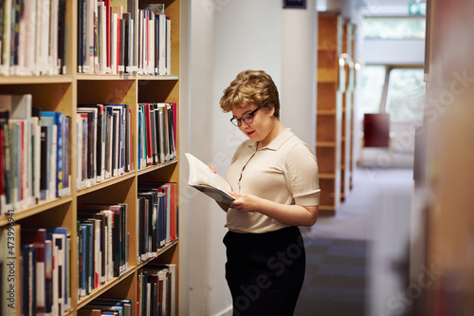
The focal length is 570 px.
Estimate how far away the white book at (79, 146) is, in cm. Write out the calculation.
Opposite edges: (79, 114), (79, 189)
Real span ≈ 28.7 cm
Span in the image = 189 - 114 = 75 px
Depth = focal length * real span / span in the image = 570 * 28.7 / 75 = 218.1 cm
